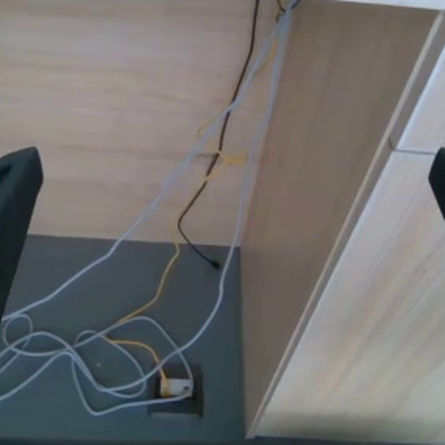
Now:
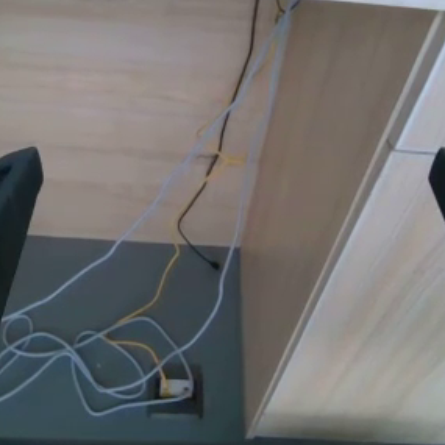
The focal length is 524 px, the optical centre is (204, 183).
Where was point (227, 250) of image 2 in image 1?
[227, 249]
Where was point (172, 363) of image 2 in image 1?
[172, 362]
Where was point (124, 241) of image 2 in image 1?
[124, 240]
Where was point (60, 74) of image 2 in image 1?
[60, 73]
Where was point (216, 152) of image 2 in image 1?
[216, 151]
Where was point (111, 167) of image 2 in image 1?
[111, 167]
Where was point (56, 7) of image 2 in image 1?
[57, 5]
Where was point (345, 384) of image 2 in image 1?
[346, 384]
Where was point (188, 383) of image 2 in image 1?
[188, 382]
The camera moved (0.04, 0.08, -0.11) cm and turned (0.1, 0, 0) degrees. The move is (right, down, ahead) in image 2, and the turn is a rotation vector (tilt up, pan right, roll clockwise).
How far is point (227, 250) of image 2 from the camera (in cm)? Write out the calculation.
Match in image 1: (227, 249)
Lens distortion: small
With the camera's turn undone = (227, 249) rotated by (-0.1, 0, 0) degrees = (227, 250)
Disparity in x = 227 - 227 = 0 px, too small to triangulate
Depth: about 137.1 cm
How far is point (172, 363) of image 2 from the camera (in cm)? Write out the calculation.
Match in image 1: (172, 362)
Lens distortion: small
With the camera's turn undone = (172, 362) rotated by (-0.1, 0, 0) degrees = (172, 363)
Disparity in x = 172 - 172 = 0 px, too small to triangulate
Depth: about 117.9 cm
